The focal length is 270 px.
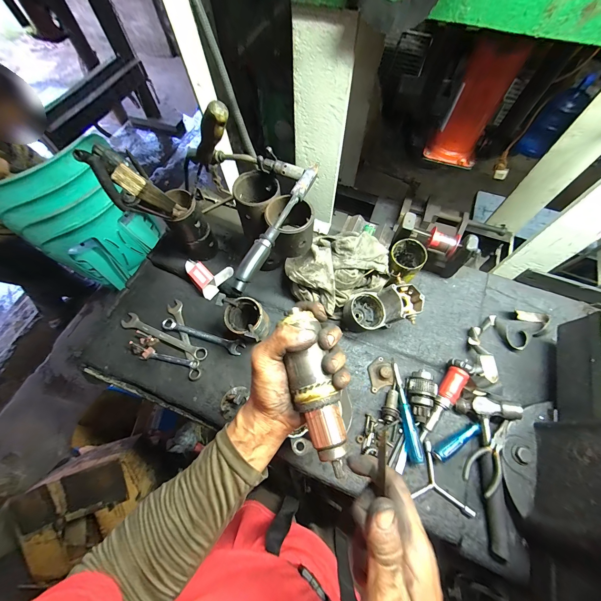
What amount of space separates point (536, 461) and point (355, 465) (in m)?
0.46

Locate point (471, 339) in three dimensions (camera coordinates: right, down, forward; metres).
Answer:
(0.382, 0.088, 0.597)

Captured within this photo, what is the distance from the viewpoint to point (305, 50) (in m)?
0.53

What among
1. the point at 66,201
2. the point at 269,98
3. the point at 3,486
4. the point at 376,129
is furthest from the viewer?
the point at 376,129

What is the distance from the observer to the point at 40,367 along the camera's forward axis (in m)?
1.49

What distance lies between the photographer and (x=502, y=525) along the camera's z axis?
45.1 centimetres

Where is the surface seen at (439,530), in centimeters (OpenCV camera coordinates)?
(24.6, 40.5, 47.1)

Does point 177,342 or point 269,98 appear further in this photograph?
point 269,98

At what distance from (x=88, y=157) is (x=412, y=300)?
61.7cm

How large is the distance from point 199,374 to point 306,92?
0.68 metres

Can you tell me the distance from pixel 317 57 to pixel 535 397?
0.84 meters

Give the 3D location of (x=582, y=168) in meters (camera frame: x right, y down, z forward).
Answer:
(0.822, -0.386, 0.780)

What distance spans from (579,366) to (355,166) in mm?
908

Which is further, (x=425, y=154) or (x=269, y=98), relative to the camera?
(x=269, y=98)

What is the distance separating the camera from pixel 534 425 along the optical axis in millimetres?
510

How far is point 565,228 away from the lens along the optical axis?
0.64 metres

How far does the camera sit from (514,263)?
781 mm

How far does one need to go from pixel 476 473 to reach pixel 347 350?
0.33 m

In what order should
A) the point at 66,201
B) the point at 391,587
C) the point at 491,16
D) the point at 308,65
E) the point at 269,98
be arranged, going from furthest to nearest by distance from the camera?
the point at 269,98 → the point at 66,201 → the point at 308,65 → the point at 491,16 → the point at 391,587

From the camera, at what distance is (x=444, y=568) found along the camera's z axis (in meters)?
1.09

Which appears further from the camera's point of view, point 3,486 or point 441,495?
point 3,486

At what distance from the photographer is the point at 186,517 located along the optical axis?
26.0 centimetres

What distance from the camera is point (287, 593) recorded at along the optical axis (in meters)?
0.31
